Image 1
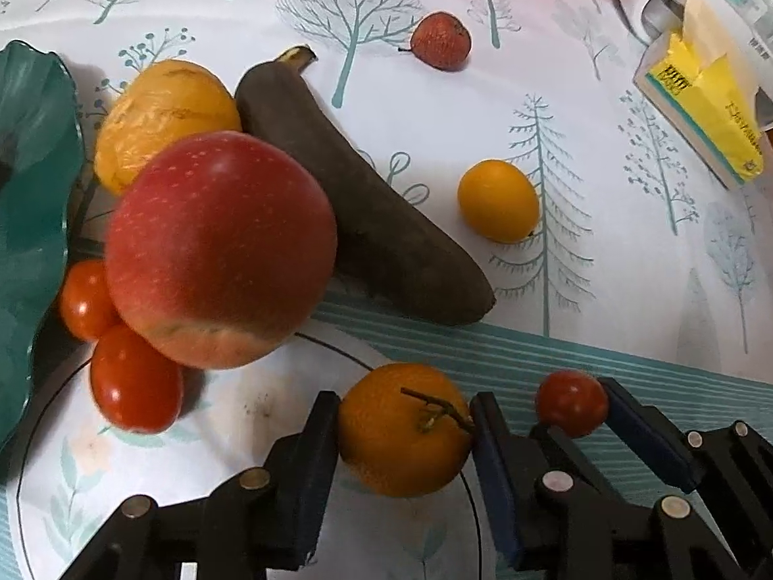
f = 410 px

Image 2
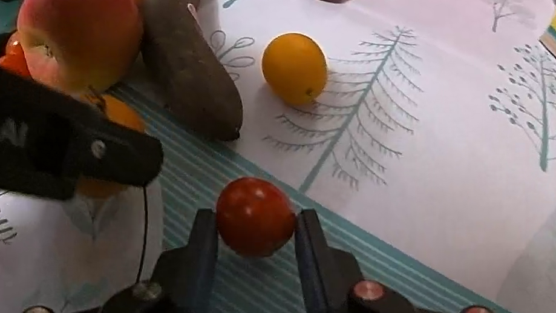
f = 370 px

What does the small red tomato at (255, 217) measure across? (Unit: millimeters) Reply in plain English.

28 millimeters wide.

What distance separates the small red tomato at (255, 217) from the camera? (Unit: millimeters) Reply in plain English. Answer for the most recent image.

Estimated at 116 millimeters.

